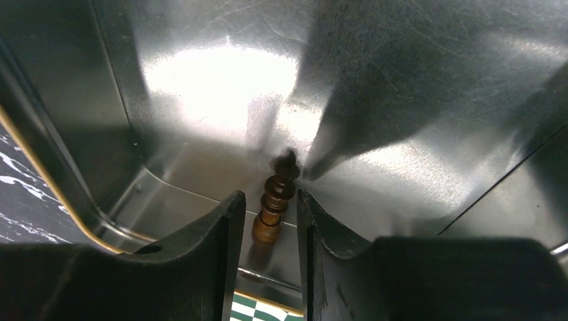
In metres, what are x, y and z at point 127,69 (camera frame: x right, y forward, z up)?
(-0.073, 0.134, 0.044)

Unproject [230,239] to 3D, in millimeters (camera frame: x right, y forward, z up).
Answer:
(-21, 113, -29)

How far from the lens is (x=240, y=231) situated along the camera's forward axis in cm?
14.3

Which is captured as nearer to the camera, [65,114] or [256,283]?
[65,114]

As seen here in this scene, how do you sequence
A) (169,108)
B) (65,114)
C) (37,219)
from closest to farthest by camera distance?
1. (65,114)
2. (169,108)
3. (37,219)

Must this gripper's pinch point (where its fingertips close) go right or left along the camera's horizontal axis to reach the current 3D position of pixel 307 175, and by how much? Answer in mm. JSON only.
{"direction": "right", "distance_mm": 20}

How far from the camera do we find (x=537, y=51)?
0.289 ft

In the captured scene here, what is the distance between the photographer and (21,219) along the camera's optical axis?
0.35 metres

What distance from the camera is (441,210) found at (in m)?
0.15

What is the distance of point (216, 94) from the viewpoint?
0.435 ft

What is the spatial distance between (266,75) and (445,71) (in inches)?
2.60

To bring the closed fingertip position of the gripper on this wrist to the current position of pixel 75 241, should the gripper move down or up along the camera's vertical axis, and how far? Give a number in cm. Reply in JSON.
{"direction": "down", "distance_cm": 7.9}

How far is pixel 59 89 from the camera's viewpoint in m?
0.11

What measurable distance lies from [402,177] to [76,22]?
5.97 inches

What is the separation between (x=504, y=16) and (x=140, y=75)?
0.14 metres

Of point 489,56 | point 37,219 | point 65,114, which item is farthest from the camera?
point 37,219

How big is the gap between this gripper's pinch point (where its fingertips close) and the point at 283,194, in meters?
0.008

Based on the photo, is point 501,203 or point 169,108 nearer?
point 501,203

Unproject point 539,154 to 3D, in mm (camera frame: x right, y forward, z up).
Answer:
(96, 109, 4)

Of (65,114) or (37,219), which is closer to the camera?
(65,114)

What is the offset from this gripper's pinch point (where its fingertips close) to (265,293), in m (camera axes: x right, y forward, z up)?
(-0.002, 0.007, -0.052)

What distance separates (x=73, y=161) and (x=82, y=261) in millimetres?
115

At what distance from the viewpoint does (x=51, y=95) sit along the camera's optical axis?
0.356ft

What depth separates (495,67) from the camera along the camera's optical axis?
0.310ft

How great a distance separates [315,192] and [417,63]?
0.09m

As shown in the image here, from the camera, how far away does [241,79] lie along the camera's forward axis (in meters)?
0.12

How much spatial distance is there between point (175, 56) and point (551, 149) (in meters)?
0.15
